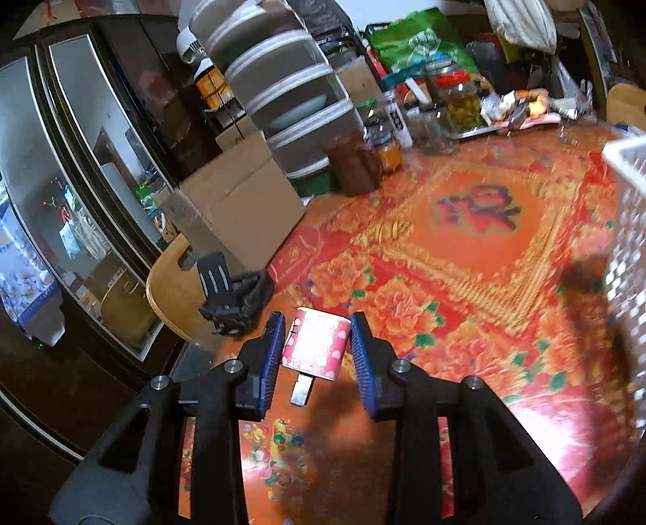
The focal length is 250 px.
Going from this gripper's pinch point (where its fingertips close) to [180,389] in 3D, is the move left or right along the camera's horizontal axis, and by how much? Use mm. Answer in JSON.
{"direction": "left", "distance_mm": 44}

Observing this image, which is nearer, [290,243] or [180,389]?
[180,389]

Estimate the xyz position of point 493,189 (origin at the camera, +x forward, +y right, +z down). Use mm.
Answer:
(291, 263, -96)

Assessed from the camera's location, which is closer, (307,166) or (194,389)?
(194,389)

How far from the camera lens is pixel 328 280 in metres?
0.336

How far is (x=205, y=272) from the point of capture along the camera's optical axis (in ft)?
1.126

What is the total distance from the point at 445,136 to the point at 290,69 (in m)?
0.360

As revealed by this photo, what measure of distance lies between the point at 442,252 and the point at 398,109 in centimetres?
40.3

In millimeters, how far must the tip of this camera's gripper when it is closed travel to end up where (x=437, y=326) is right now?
138

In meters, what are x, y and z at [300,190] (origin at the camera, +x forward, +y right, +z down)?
(0.625, -0.041, -0.164)

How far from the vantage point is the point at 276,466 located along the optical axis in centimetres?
16.2

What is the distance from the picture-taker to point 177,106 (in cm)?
87.6

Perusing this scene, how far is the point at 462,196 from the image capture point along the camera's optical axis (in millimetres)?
321

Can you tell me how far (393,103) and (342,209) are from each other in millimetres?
293

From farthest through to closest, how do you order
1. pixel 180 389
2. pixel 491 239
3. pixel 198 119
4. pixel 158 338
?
pixel 198 119, pixel 158 338, pixel 491 239, pixel 180 389

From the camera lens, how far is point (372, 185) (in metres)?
0.472

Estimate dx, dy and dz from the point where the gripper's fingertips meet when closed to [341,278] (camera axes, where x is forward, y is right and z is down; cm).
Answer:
(19.5, 3.3, -0.3)

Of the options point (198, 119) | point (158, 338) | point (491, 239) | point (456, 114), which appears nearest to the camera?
point (491, 239)

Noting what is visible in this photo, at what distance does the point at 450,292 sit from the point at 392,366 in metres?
0.186

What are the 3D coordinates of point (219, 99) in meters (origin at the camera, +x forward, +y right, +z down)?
(0.960, -0.472, -0.749)

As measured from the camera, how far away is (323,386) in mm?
216

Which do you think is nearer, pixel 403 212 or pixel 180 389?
pixel 180 389

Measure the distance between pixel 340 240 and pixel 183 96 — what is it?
1147 mm

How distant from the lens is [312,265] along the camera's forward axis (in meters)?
0.385

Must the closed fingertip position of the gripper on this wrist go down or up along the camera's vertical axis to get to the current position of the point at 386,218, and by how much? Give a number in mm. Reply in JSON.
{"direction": "up", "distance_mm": 91}

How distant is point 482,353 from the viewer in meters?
0.159
